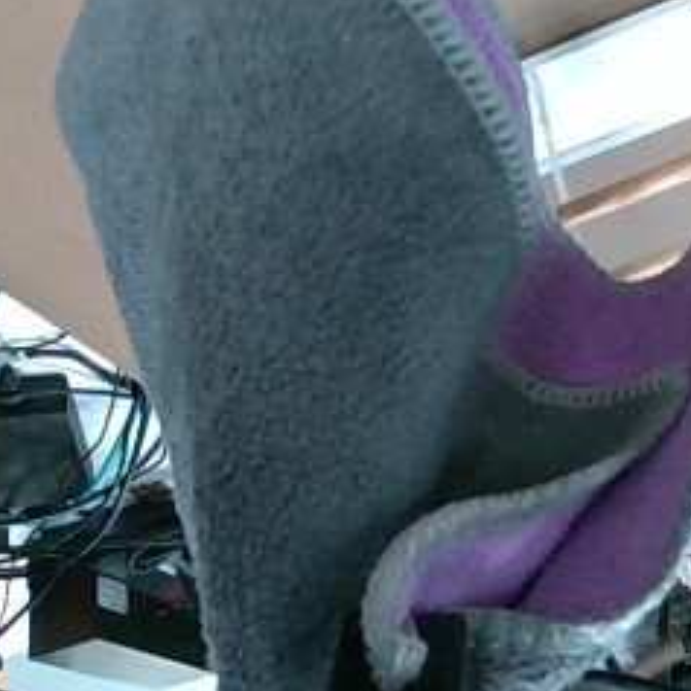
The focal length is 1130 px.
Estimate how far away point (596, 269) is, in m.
0.192
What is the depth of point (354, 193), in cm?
16.8
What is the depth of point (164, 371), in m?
0.172
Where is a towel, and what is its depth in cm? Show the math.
Location: (427, 412)
Endpoints: (64, 58), (643, 613)
Size in pixels = sqrt((643 - 64)**2 + (613 - 58)**2) = 802 px
True size ~ 12.8 cm
Depth = focal length * true size / size in pixels = 1130 * 12.8 / 802 = 18.0 cm
